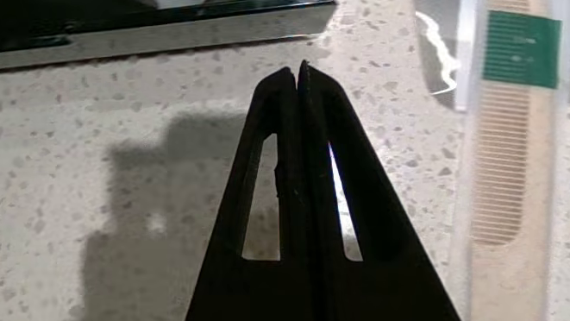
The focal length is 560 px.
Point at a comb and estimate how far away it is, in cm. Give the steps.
Pixel: (512, 187)
Edge pixels: (463, 159), (555, 164)
Size in pixels = √((555 − 463)² + (164 − 159)²) = 92 px
Physical size ≈ 3.5 cm
Depth = focal length × physical size ÷ size in pixels = 560 × 3.5 ÷ 92 = 21.3 cm
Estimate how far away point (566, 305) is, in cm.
20.7
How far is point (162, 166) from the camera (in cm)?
21.7
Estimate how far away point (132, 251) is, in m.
0.214
